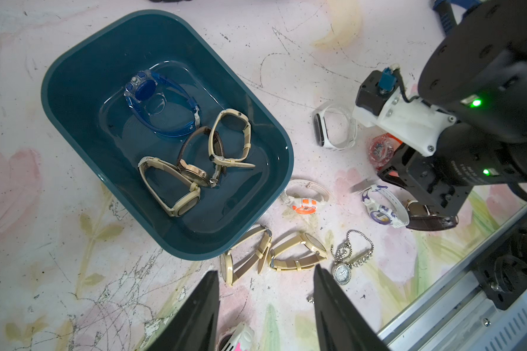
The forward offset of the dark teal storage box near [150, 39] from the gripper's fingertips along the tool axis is 0.22 m.
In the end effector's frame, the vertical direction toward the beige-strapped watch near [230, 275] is down.
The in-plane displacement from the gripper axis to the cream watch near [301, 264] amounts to 0.04 m right and 0.12 m down.
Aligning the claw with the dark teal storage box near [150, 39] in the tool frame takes 0.14 m left and 0.11 m up.
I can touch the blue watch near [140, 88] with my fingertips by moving 0.15 m left, 0.06 m up and 0.19 m forward.
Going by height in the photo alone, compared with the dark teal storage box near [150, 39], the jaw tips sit lower.
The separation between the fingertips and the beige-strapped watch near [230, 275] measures 0.14 m.
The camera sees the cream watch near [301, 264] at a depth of 0.25 m.
